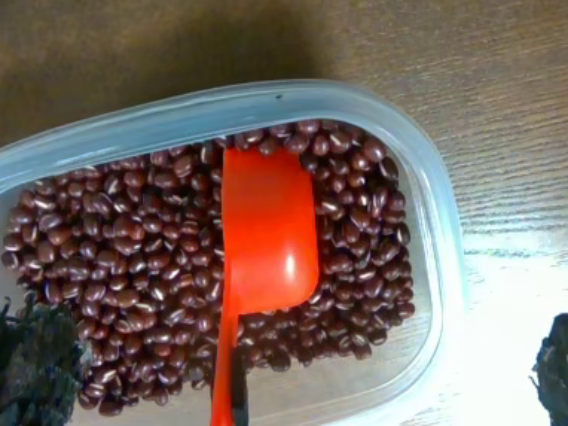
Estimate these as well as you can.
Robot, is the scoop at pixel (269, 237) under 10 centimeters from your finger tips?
Yes.

